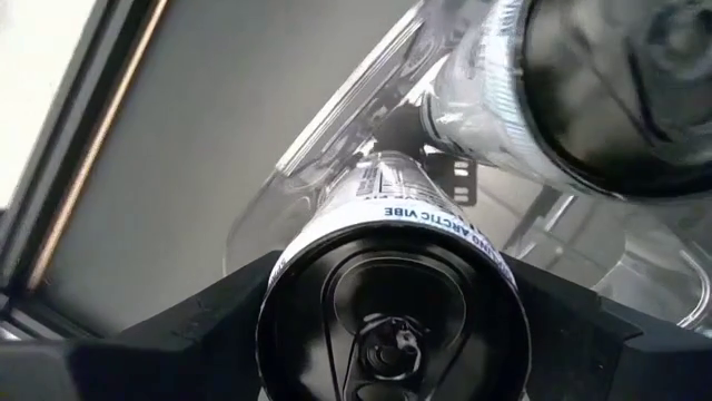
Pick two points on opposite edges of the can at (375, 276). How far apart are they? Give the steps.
True span: about 5.0 cm
Endpoints: (270, 277), (511, 275)
Span in the image = sqrt((511 - 270)^2 + (277 - 275)^2) = 241 px
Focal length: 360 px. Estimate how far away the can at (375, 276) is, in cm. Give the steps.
Depth = focal length * true span / span in the image = 360 * 5.0 / 241 = 7.5 cm
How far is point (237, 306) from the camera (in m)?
0.069
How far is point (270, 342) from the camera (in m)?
0.077
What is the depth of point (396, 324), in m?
0.073
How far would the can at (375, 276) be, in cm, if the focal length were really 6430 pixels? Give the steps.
Depth = focal length * true span / span in the image = 6430 * 5.0 / 241 = 133.4 cm
